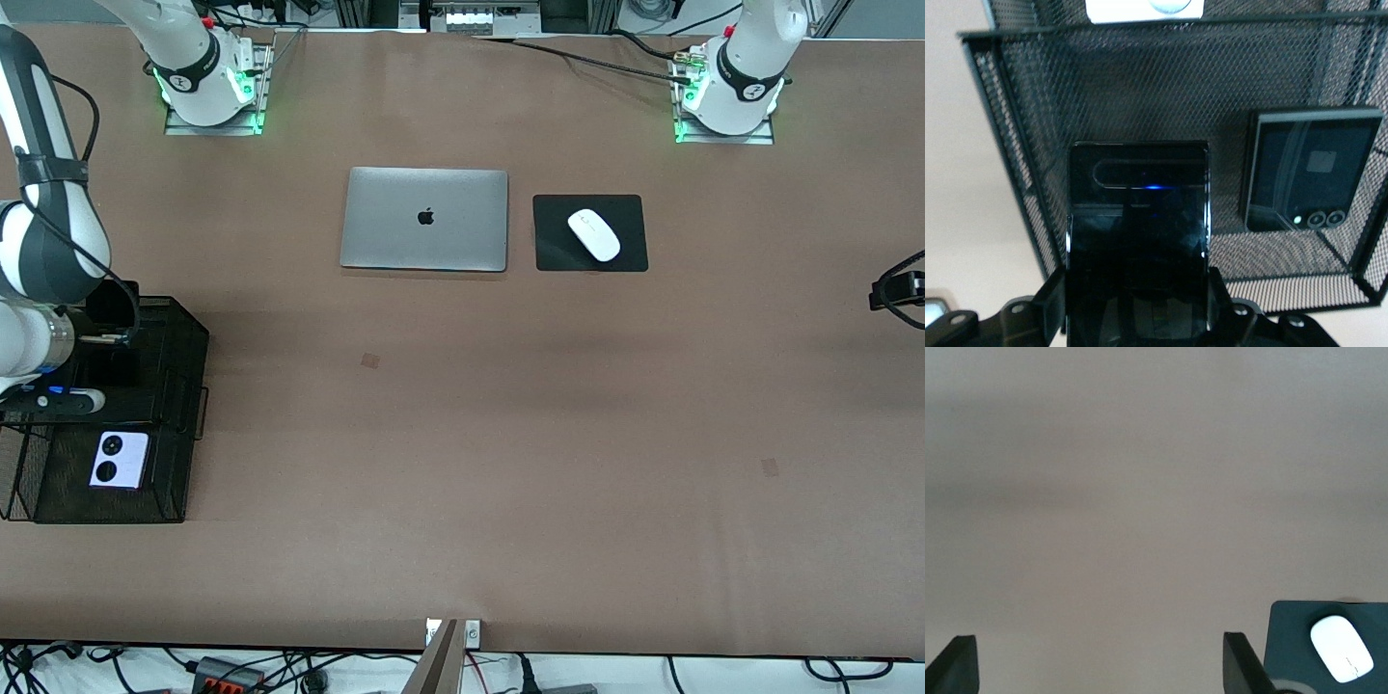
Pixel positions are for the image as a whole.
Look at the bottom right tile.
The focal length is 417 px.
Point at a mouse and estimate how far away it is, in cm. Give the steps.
Location: (1342, 648)
Edge pixels: (1322, 659), (1360, 636)
Size in the image = sqrt((1360 - 1322)^2 + (659 - 636)^2) = 44 px
Actual size ≈ 5.7 cm
Depth = focal length * actual size / size in the image = 417 * 5.7 / 44 = 54.0 cm
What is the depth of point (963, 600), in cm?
55.2
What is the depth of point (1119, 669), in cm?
58.5
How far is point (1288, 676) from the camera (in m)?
0.58
